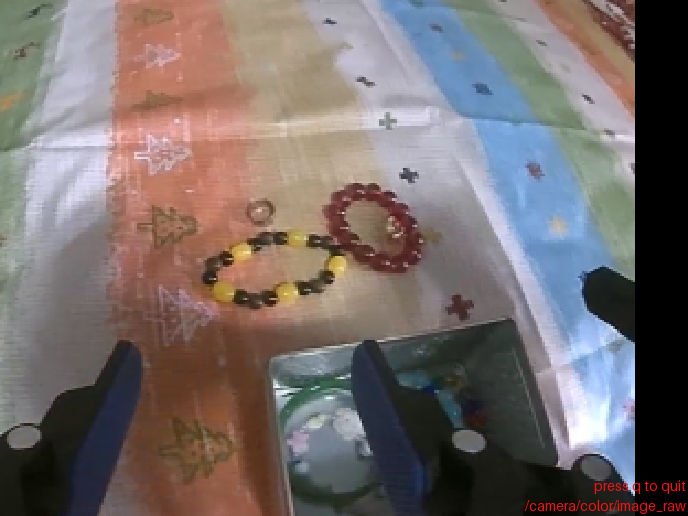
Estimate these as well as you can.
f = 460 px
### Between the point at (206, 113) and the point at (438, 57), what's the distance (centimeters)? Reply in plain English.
Looks like 27 cm.

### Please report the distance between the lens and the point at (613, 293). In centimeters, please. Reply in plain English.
It's 14 cm away.

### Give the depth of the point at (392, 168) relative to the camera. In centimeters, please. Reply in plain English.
Close to 37 cm.

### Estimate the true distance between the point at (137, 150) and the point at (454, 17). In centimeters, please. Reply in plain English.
Estimated: 45 cm.

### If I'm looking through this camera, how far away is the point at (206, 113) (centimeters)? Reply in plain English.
I'd say 36 cm.

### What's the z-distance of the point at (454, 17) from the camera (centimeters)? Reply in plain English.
Estimated at 53 cm.

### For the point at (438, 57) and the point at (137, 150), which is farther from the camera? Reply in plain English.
It's the point at (438, 57).

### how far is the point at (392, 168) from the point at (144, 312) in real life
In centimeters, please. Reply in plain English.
Straight line: 22 cm.

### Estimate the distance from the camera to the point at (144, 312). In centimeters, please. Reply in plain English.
Maybe 26 cm.

